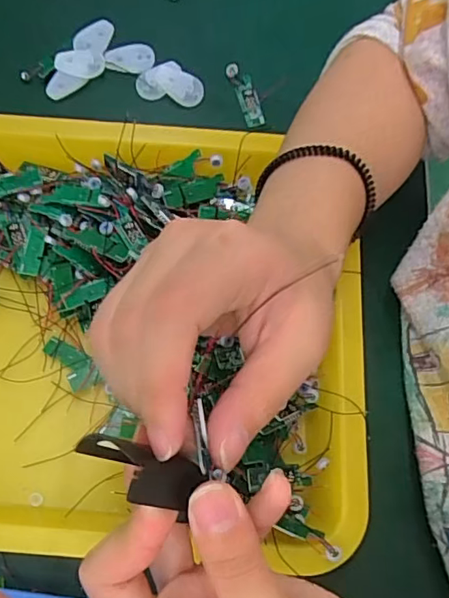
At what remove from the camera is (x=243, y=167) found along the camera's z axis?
349 millimetres

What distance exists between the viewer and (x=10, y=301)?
0.314 metres

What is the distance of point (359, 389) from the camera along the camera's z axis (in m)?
0.295

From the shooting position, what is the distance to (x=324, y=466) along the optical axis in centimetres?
28.3

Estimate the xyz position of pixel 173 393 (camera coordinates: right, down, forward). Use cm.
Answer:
(-1.5, 2.7, 14.0)

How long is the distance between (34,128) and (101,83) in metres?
0.081

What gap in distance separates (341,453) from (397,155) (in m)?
0.163

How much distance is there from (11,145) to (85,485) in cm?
22.1

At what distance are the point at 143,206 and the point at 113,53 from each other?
0.486 feet

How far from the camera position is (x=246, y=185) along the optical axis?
13.77 inches

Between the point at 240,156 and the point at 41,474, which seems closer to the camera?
the point at 41,474

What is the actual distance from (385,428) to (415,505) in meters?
0.048

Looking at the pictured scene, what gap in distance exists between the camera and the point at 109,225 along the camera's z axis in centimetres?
31.7

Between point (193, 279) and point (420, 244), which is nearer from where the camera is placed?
point (193, 279)

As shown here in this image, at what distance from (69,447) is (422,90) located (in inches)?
10.44

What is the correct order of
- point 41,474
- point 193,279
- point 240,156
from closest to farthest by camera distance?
point 193,279, point 41,474, point 240,156

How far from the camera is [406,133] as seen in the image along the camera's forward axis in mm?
313

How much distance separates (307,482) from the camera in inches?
11.20

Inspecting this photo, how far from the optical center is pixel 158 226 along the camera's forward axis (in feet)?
1.041

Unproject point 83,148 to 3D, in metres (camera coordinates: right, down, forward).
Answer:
(-0.093, -0.093, 0.343)

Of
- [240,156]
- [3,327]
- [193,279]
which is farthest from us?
[240,156]

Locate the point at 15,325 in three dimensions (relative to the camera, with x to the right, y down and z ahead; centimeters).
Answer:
(-13.2, 1.7, 30.8)
